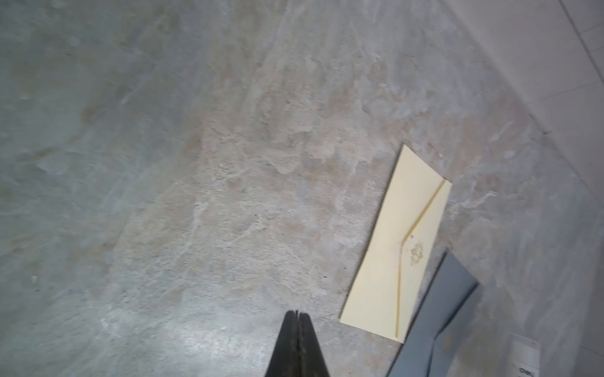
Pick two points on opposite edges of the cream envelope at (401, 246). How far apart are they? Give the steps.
Actual span ≈ 21.9 cm
Opposite edges: (370, 332), (430, 168)
Span in pixels = √((430 - 370)² + (332 - 168)²) = 175 px
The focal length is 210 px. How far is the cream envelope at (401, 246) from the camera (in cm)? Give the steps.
Depth = focal length × actual span / span in pixels = 210 × 21.9 / 175 = 26.3 cm
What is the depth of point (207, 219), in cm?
19.5
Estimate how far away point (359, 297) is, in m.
0.255
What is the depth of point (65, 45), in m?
0.157
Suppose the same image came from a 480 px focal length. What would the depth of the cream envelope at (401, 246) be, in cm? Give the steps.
Depth = focal length × actual span / span in pixels = 480 × 21.9 / 175 = 60.1 cm
